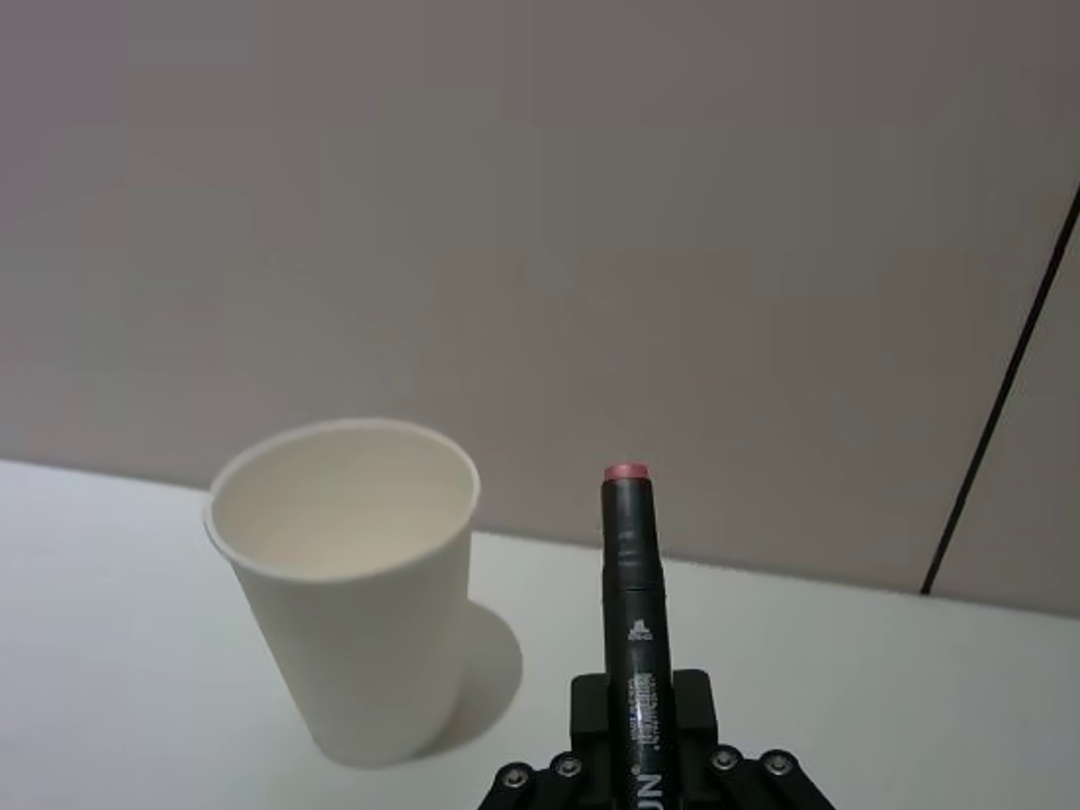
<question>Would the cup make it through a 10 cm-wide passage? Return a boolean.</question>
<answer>true</answer>
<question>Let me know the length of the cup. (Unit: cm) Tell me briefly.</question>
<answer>The object referred to as the cup is roughly 12.5 cm long.</answer>
